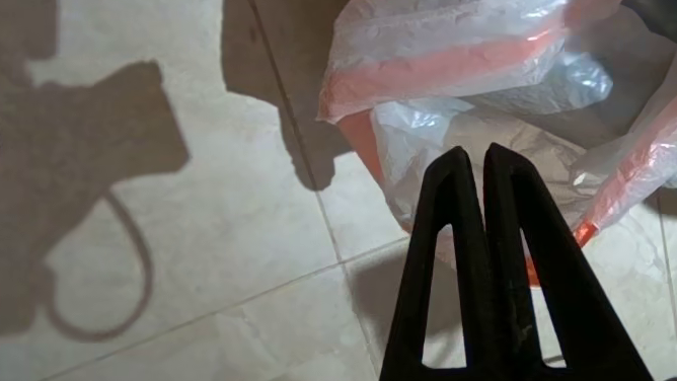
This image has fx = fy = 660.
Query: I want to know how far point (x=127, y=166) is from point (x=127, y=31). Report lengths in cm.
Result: 10 centimeters or so.
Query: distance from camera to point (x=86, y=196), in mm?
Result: About 502 millimeters.
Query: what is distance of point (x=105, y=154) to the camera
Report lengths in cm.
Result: I'd estimate 50 centimeters.
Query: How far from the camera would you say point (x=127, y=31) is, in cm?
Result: Its depth is about 47 centimeters.
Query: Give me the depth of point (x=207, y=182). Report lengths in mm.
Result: Somewhere near 516 millimeters.
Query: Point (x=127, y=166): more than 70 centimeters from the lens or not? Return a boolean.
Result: False
